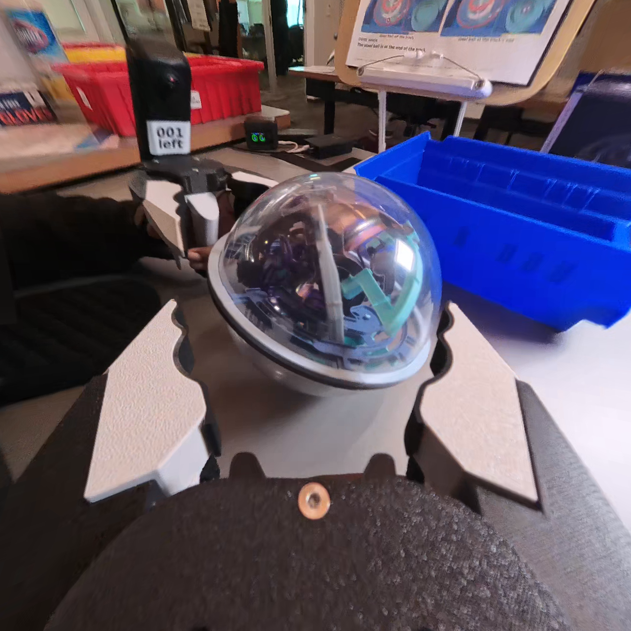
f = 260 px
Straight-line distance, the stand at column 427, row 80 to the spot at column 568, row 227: 0.291 meters.
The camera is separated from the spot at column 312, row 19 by 3.841 meters.
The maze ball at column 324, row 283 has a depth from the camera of 0.118 meters.
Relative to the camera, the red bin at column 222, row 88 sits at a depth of 0.662 meters.
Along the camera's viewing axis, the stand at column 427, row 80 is 0.389 meters out.
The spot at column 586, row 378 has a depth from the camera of 0.244 meters.
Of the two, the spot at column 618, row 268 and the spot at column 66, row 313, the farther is the spot at column 66, row 313.
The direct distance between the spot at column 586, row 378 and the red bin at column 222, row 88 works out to 0.894 meters.
